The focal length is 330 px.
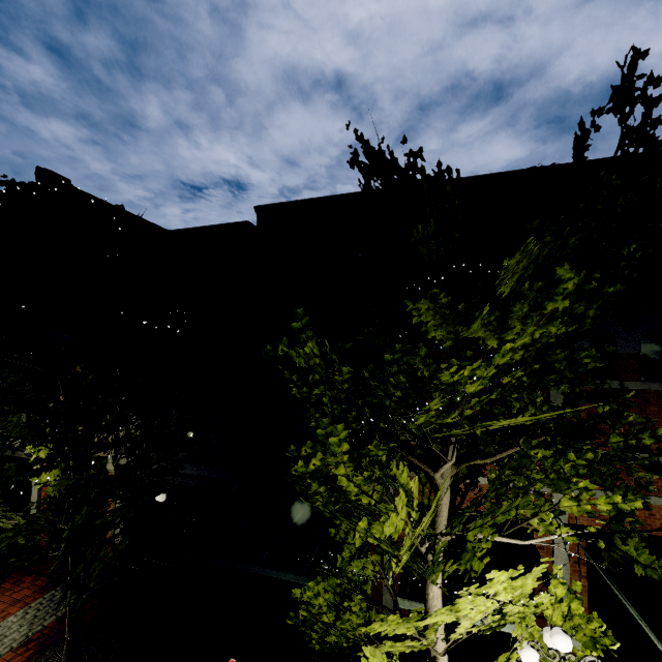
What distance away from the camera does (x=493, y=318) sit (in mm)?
3861

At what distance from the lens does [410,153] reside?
151 inches

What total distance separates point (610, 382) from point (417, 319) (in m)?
6.73

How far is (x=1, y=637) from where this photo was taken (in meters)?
8.43

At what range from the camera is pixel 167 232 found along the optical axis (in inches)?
443

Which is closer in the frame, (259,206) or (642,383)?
(642,383)

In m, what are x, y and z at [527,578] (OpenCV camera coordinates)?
(2.32, 2.94, 3.93)

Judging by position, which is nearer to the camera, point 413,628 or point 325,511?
point 325,511

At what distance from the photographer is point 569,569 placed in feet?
24.9

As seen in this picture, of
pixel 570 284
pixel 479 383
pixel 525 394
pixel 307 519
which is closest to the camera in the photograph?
pixel 479 383

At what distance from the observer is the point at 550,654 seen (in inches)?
172

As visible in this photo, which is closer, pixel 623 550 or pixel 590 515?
pixel 623 550

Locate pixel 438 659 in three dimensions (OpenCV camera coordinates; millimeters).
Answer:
(1539, 4721, 4758)

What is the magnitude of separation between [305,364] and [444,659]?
5109 mm

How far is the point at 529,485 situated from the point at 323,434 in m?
2.67

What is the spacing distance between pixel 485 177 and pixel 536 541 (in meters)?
7.91

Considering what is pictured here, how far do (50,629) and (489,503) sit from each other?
462 inches

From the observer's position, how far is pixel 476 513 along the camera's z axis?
8.19 meters

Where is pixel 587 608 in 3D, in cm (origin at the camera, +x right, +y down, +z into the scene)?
(586, 636, 758)

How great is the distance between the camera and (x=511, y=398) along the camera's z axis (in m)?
5.34

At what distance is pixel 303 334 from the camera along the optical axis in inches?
148

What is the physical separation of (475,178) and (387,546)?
8.49 m

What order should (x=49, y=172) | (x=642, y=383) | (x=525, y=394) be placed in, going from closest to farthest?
1. (x=525, y=394)
2. (x=642, y=383)
3. (x=49, y=172)
